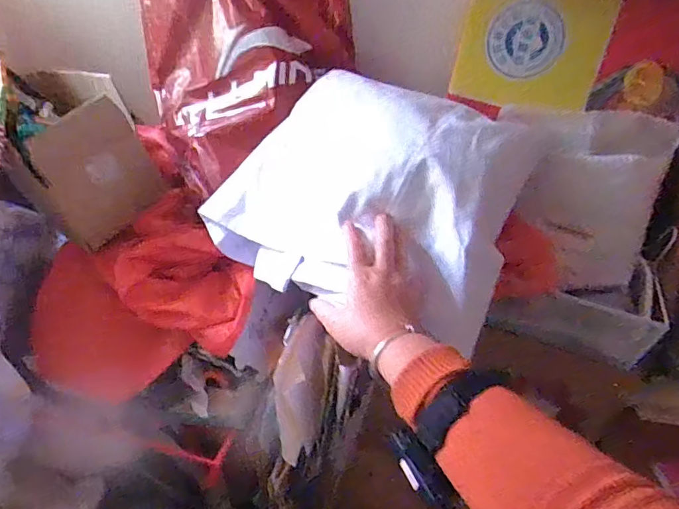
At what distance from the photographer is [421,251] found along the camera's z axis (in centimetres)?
54.2

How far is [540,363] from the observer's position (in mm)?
738

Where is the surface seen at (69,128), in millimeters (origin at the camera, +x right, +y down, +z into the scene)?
(-360, -169, 655)

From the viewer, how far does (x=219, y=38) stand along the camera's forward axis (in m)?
0.713

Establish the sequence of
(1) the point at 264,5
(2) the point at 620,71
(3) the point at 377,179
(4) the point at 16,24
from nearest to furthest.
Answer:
(3) the point at 377,179 < (2) the point at 620,71 < (1) the point at 264,5 < (4) the point at 16,24

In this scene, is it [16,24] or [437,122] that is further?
[16,24]

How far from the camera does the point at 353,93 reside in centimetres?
64.1

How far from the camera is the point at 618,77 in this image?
61.6cm

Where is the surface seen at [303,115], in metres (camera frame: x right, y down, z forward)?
(-0.049, -0.187, 0.661)

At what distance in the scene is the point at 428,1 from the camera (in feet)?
2.543

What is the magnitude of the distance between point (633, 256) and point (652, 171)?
11.0 centimetres

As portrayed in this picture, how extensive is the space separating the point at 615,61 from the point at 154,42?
664 mm

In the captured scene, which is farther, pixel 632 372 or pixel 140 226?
pixel 140 226

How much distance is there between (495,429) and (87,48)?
1.026 m

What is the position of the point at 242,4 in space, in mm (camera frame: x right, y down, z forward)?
(-136, -349, 687)

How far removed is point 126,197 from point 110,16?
0.482 meters

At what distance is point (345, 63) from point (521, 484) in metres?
0.606

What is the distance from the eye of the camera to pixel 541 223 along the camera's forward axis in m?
0.657

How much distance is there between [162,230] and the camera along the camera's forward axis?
2.376 ft

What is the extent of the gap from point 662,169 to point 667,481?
0.421 metres

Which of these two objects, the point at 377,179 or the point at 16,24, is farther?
the point at 16,24

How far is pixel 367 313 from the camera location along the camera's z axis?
46.3 cm

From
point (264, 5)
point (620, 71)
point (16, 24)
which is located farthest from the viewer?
point (16, 24)
